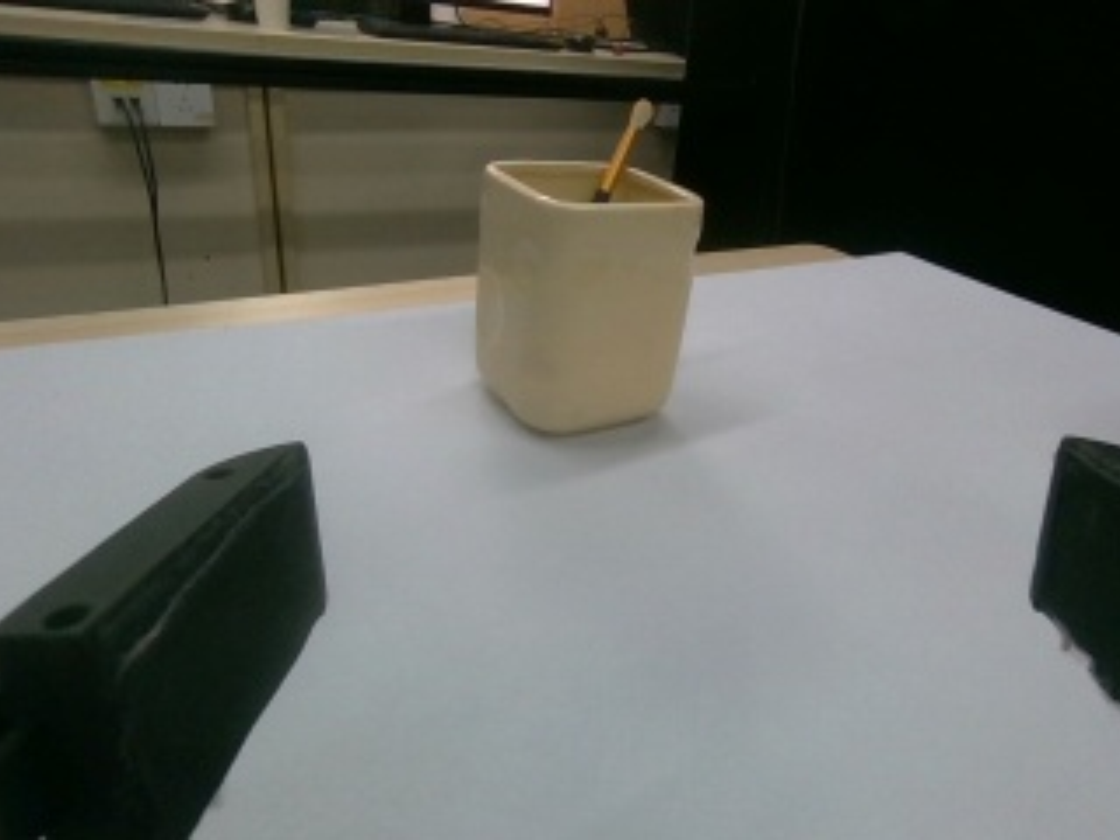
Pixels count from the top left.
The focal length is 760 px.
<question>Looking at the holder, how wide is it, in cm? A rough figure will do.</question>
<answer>Around 9 centimeters, I'd say.</answer>
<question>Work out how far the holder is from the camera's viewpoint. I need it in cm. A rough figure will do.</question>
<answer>About 31 centimeters.</answer>
